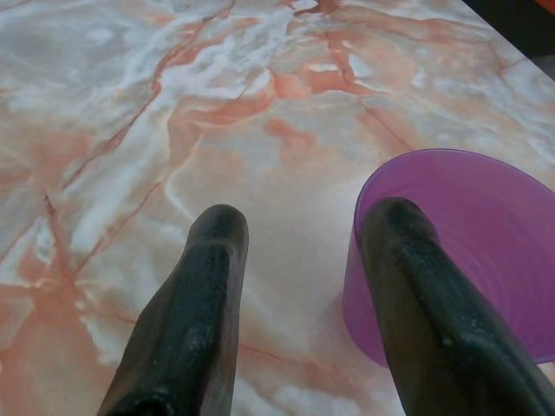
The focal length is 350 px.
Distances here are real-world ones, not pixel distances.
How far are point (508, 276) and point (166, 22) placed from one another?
0.376 m

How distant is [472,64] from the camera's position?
1.083 ft

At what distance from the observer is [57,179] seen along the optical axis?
9.28 inches

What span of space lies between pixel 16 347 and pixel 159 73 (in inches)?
9.23

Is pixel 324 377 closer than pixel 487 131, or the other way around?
pixel 324 377

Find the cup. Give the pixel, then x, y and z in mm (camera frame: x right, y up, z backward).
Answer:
[468,251], at (75, -18, -140)

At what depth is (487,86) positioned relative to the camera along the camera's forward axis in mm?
311

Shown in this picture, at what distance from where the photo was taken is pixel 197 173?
0.794 feet

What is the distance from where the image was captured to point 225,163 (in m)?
0.248

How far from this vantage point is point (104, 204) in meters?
0.225

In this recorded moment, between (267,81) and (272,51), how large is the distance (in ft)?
0.152

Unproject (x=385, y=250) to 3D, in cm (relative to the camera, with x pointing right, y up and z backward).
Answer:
(2.5, -1.0, -8.3)

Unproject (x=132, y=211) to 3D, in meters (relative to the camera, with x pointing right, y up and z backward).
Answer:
(-0.094, -0.002, -0.222)

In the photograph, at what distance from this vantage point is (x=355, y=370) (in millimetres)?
164

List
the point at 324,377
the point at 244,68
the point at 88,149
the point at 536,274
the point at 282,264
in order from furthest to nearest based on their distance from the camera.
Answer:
the point at 244,68, the point at 88,149, the point at 282,264, the point at 324,377, the point at 536,274

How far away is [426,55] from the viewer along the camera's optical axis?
0.336 meters

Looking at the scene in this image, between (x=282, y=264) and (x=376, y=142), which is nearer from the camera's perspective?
(x=282, y=264)

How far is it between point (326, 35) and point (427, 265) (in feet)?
1.113
